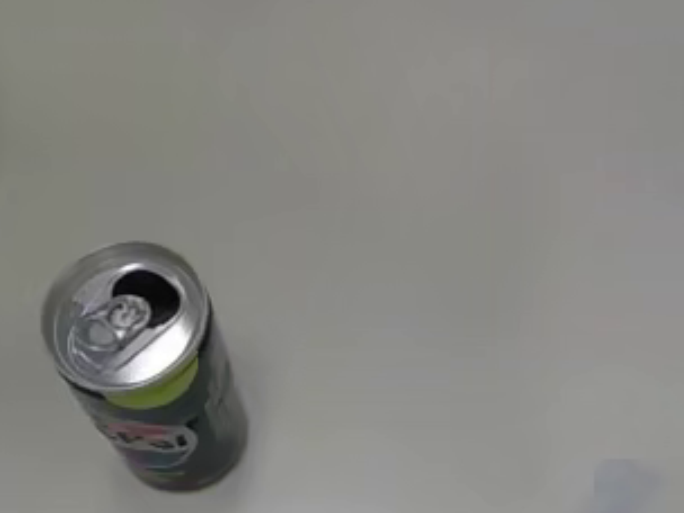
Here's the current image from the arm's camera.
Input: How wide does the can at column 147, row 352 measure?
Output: 49 millimeters
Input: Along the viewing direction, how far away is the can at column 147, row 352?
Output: 266 millimeters
